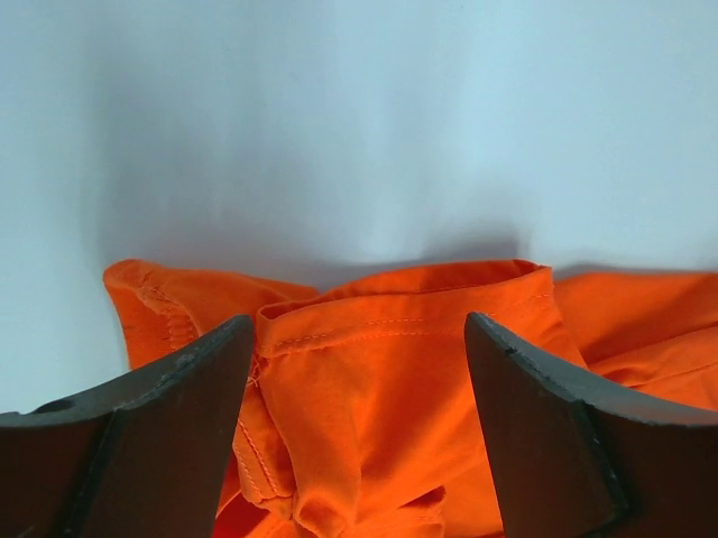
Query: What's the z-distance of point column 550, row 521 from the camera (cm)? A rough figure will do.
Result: 9cm.
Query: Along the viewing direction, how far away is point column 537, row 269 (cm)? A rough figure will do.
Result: 20cm.
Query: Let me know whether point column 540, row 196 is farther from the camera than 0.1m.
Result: Yes.
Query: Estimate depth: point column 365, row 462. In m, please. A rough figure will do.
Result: 0.20m.
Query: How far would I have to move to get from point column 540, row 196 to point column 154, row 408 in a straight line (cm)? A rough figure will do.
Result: 19cm.
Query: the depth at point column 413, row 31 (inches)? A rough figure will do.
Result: 7in.
